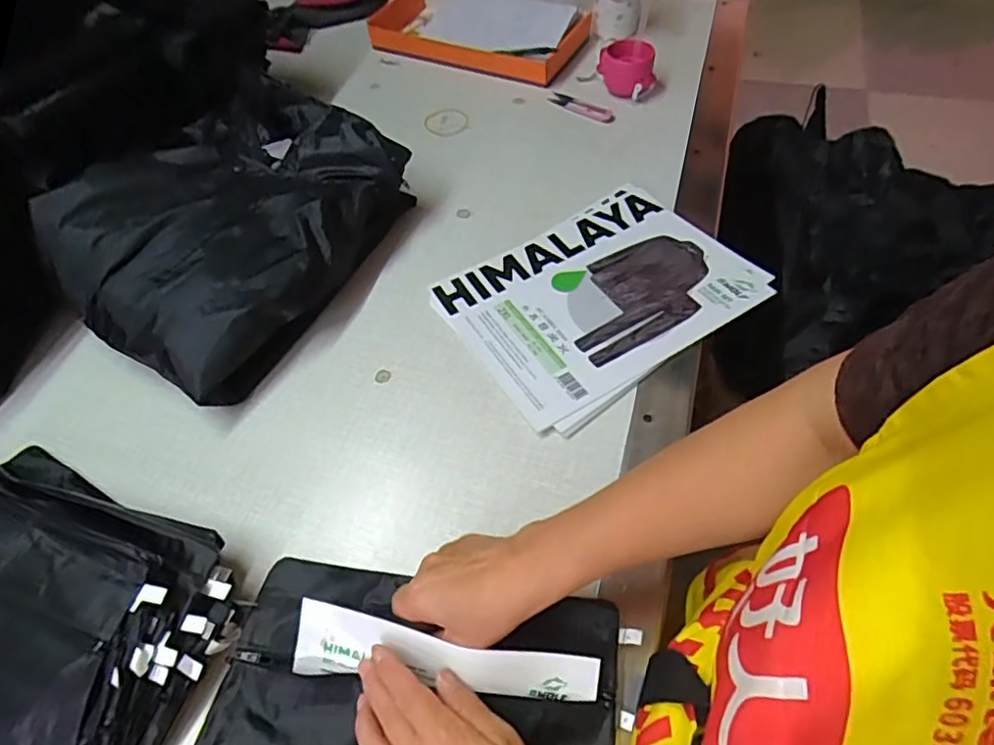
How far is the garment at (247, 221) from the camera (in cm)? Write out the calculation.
Edge pixels: (312, 97), (104, 342)
Real size ≈ 34.3 cm
Apparent size = √((312 − 104)² + (342 − 97)²) = 321 px
Focal length ≈ 600 px
Distance = focal length × real size ÷ apparent size = 600 × 34.3 ÷ 321 = 64.1 cm
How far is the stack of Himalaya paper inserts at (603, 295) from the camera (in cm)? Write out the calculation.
Edge pixels: (530, 426), (763, 268)
Real size ≈ 29.0 cm
Apparent size = √((763 − 530)² + (426 − 268)²) = 282 px
Distance = focal length × real size ÷ apparent size = 600 × 29.0 ÷ 282 = 61.7 cm
